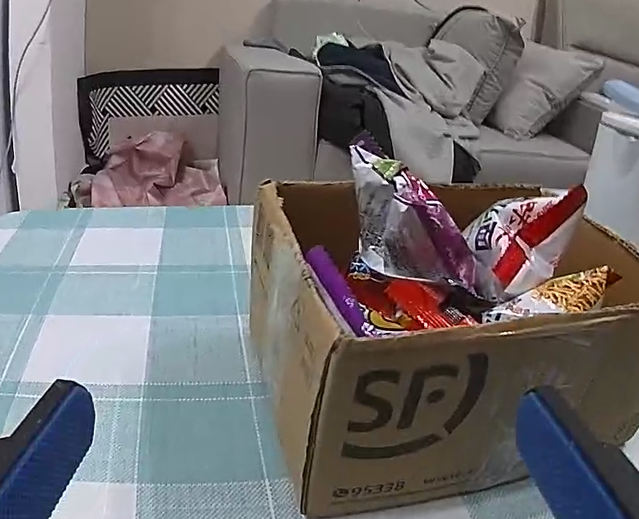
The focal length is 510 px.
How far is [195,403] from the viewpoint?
0.928 feet

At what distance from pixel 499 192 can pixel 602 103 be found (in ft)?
5.972

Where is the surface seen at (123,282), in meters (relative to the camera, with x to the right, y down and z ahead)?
(-0.160, 0.020, 0.394)

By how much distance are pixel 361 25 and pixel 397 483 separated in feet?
6.271

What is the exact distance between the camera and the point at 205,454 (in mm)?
248

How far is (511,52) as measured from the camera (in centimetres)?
158.3

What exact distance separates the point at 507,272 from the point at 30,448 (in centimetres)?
22.7

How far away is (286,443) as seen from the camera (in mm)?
232

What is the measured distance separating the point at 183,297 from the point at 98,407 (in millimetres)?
133

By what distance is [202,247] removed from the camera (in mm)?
463

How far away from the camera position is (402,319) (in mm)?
235

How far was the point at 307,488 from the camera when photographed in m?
0.204

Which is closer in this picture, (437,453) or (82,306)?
(437,453)

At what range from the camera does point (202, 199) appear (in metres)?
1.618

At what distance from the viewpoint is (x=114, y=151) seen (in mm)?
1847

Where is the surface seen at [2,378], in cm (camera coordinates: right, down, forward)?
(-19.8, 7.7, 26.8)

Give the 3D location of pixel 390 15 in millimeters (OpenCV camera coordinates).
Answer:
(294, -981, 1866)

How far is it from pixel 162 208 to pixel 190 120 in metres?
1.509

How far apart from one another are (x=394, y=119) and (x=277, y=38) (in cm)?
76.1

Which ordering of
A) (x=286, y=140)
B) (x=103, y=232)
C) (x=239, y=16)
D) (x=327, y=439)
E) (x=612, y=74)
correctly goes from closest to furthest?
(x=327, y=439) → (x=103, y=232) → (x=286, y=140) → (x=239, y=16) → (x=612, y=74)

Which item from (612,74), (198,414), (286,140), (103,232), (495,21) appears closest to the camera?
(198,414)

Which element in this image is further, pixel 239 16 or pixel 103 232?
pixel 239 16

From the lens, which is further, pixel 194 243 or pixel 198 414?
pixel 194 243
